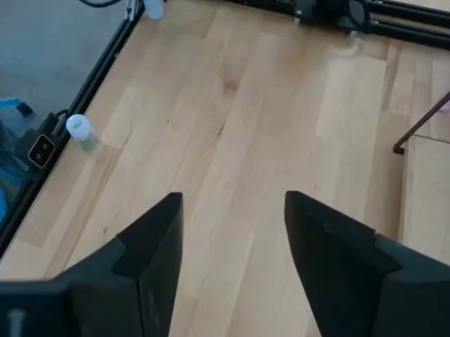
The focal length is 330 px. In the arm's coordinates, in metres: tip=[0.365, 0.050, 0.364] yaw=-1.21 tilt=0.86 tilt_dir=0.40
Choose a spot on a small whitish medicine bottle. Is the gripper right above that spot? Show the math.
Small whitish medicine bottle: pixel (78, 126)
Going straight down, the gripper lands at: (224, 299)
Error right in the image ≈ -0.214 m
Error up in the image ≈ 0.232 m
Image right, in the arm's axes = (cos(yaw), sin(yaw)) = (cos(-1.21), sin(-1.21)) = (0.353, -0.936)
Image up, in the arm's axes = (-sin(yaw), cos(yaw)) = (0.936, 0.353)
Move = error right × image right + error up × image up = -0.214 × (0.353, -0.936) + 0.232 × (0.936, 0.353) = (0.142, 0.282) m
New position = tip + move = (0.365, 0.050) + (0.142, 0.282) = (0.507, 0.332) m
Distance to move = √(0.142² + 0.282²) = 0.316 m
Lined up (within 0.02 m)? 0.316 ≥ 0.02, so no
